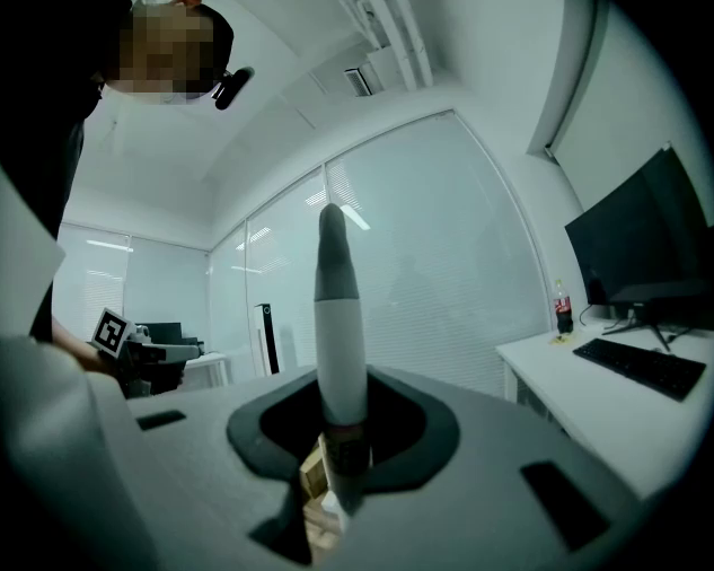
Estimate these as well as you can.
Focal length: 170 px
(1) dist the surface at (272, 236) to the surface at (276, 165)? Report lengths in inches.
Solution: 35.8in
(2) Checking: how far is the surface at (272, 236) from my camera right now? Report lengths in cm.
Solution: 149.1cm
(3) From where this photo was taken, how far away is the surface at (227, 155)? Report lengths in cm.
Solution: 179.2cm
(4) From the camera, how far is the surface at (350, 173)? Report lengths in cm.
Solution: 117.0cm
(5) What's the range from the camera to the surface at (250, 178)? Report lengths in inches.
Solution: 71.0in
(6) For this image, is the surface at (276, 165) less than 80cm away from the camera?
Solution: No
